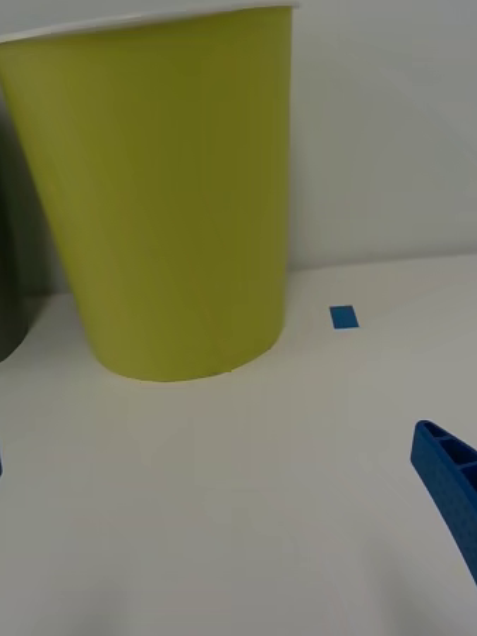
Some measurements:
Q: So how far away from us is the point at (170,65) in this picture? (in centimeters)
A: 28 cm
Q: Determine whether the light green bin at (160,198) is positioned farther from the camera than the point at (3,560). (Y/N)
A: Y
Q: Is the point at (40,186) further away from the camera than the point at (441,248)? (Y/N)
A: N
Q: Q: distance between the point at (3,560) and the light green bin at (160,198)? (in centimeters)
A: 21 cm
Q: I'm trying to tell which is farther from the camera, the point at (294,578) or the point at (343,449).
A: The point at (343,449)
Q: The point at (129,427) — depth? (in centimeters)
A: 35 cm
